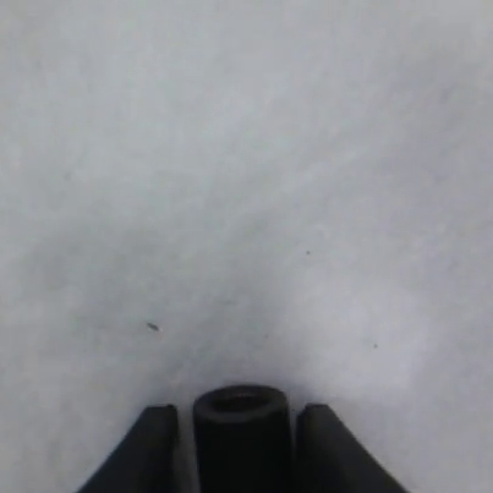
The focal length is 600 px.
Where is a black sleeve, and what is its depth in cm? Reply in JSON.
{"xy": [245, 488], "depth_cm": 10.6}
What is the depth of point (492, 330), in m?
0.119
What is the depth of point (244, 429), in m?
0.105
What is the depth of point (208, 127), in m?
0.110
